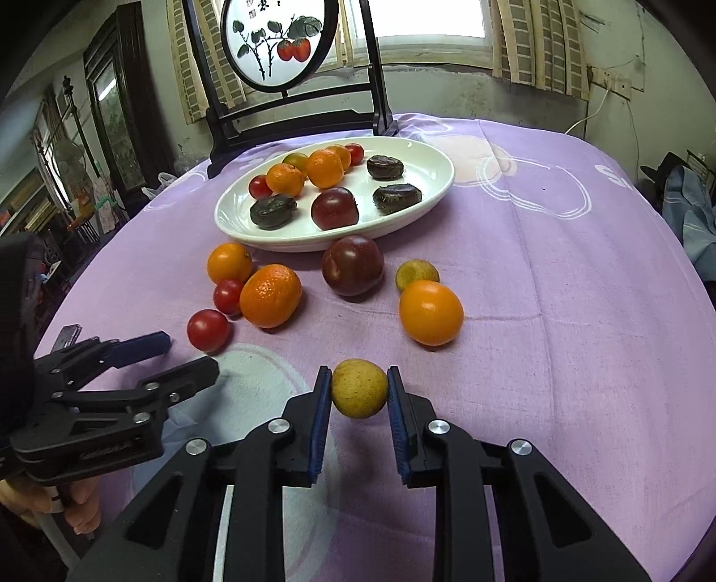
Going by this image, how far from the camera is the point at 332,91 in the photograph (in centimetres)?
35.3

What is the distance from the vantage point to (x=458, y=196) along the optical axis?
258 millimetres

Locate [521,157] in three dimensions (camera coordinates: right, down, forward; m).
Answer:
(0.225, -0.205, 0.295)

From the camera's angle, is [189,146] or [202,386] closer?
[202,386]

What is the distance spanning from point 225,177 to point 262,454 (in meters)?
0.479

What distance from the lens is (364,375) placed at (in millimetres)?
108

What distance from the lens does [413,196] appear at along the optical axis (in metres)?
0.220

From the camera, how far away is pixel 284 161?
0.308 metres

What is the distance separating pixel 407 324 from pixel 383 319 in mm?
30

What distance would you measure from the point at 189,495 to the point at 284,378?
0.365ft

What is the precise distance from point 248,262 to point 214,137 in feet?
1.460

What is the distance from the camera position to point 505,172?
10.69 inches

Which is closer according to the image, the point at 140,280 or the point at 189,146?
the point at 140,280

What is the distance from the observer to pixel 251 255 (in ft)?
0.798

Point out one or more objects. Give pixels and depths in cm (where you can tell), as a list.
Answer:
- small yellow-green fruit [358, 388]: 10.6 cm
- white oval plate [430, 156]: 28.0 cm
- round painted panel [280, 40]
- dark plum [353, 264]: 16.8 cm

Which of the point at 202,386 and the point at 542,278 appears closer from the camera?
the point at 202,386

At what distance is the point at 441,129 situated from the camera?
15.36 inches

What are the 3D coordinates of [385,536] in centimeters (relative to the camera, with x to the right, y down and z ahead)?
(1.2, 10.5, 9.3)
